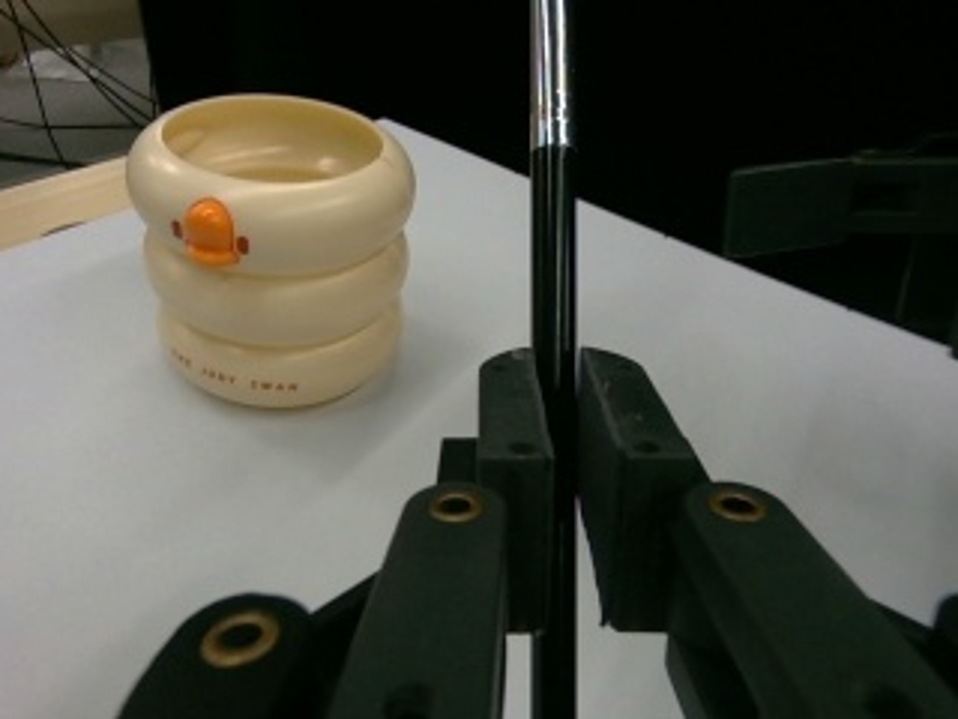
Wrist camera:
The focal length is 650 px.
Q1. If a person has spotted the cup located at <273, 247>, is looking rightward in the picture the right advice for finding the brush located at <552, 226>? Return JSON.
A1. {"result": "yes"}

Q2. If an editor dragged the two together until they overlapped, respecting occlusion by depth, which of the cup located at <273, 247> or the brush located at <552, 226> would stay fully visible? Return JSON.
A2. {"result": "the brush"}

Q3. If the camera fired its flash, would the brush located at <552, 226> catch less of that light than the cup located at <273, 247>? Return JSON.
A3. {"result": "no"}

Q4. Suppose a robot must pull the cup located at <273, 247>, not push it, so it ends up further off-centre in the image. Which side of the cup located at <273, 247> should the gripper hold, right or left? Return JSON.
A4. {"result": "left"}

